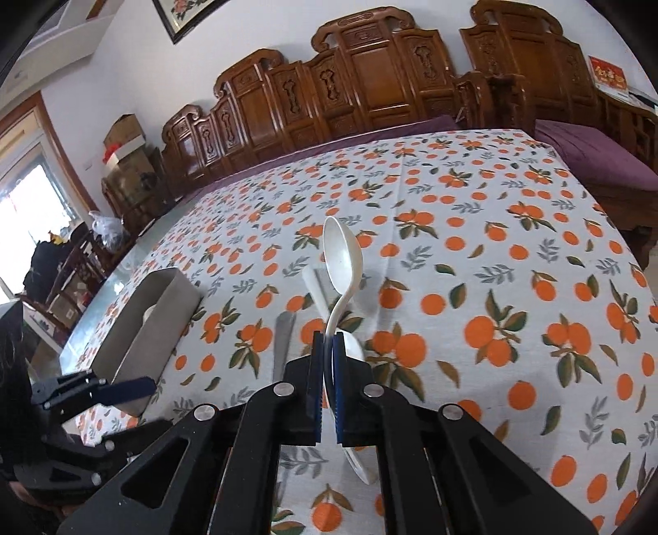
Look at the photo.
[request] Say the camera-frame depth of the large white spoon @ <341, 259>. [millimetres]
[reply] about 165 mm
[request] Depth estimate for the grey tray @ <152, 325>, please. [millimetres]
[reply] about 247 mm
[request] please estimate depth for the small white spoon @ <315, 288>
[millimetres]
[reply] about 252 mm
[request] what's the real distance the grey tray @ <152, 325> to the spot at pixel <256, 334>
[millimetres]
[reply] about 138 mm
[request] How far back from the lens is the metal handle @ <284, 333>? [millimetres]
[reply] about 229 mm
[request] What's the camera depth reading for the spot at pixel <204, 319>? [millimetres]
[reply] about 291 mm
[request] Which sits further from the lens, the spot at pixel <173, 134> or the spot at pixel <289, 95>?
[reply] the spot at pixel <173, 134>
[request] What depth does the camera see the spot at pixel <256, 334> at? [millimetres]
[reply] about 242 mm
